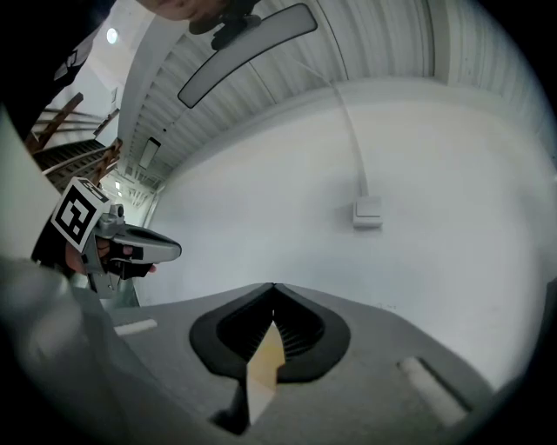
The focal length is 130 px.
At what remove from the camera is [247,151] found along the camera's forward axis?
32.49 inches

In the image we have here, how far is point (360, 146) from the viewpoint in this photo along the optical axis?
0.446 metres

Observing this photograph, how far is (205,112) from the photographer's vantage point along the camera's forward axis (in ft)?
3.508

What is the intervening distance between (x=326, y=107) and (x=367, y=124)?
32.3 cm

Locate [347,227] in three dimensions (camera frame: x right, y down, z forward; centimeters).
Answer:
(21.7, 2.6, 38.0)

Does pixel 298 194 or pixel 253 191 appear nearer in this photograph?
pixel 298 194

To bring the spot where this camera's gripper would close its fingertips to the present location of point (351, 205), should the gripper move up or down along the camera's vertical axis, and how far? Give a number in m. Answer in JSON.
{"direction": "up", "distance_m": 0.097}

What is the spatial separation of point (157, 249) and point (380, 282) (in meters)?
0.485

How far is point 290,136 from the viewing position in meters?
0.673

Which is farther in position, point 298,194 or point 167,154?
point 167,154

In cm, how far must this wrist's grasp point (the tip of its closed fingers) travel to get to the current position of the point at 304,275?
32.5

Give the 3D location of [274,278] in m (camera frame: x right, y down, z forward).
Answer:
(-0.012, 0.209, 0.434)

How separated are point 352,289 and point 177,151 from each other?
2537 mm

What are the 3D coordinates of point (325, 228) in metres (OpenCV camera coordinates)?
(0.156, 0.031, 0.413)

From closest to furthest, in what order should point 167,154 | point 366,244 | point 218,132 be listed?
1. point 366,244
2. point 218,132
3. point 167,154

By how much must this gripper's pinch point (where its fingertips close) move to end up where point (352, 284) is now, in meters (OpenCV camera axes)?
(0.217, 0.132, 0.210)

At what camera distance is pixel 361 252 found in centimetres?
33.6

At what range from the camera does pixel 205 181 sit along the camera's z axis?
3.247 feet

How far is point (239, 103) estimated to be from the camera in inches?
39.11

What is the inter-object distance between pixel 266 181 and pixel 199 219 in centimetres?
55.2

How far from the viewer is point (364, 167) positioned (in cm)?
41.3

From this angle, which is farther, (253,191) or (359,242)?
(253,191)

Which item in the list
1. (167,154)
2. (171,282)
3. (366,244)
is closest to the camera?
(366,244)

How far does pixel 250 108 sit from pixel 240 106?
0.097 m

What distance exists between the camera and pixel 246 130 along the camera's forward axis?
0.984 m

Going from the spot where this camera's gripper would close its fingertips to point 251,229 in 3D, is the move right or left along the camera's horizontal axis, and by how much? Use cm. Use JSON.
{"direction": "left", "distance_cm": 11.0}

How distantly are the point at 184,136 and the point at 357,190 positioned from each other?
2.048m
